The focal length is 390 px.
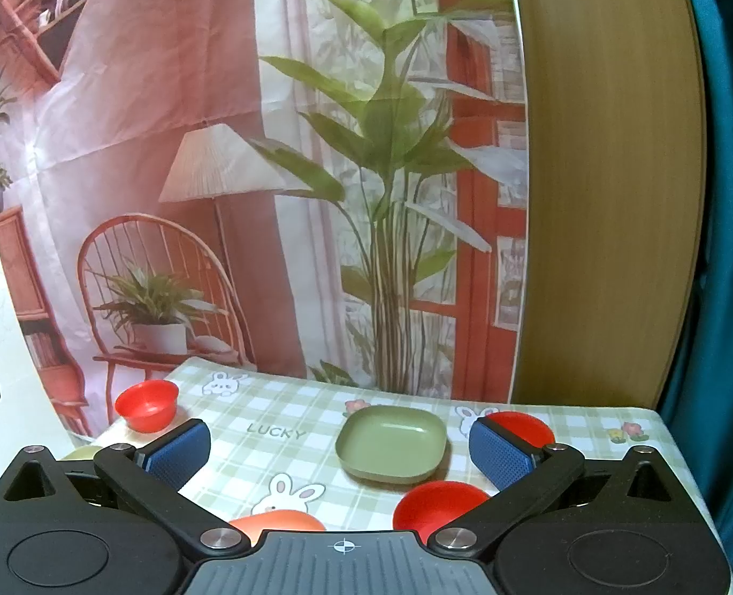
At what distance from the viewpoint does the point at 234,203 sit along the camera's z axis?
671 millimetres

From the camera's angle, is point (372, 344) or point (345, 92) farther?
point (372, 344)

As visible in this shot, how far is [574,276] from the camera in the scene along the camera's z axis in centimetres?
64.7

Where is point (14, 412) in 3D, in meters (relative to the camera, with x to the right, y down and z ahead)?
(-1.180, 0.365, 0.926)

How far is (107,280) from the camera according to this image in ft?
2.591

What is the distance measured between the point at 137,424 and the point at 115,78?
669 millimetres

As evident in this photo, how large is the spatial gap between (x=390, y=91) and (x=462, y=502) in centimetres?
57.2

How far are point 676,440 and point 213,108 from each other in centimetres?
102.6

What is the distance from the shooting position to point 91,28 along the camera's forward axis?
22.19 inches

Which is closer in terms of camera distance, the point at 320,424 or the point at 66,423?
the point at 320,424

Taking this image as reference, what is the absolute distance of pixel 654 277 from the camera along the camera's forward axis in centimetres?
60.9

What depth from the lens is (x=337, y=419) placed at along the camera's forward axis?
2.093 feet

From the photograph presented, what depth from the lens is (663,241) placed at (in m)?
0.586

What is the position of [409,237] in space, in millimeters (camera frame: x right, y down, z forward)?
(69, -97, 644)

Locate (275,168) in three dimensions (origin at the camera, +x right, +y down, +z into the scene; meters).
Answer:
(-0.146, -0.215, 0.633)

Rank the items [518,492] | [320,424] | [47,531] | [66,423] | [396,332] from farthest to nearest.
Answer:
1. [66,423]
2. [396,332]
3. [320,424]
4. [518,492]
5. [47,531]

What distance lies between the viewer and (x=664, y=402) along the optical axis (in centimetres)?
62.5

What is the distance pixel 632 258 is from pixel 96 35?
114.0 cm

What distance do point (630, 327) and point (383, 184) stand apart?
52.6cm

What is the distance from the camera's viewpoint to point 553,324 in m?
0.683

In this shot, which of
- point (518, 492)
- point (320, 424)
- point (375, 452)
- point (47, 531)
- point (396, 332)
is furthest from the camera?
point (396, 332)

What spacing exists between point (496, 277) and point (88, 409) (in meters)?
1.143
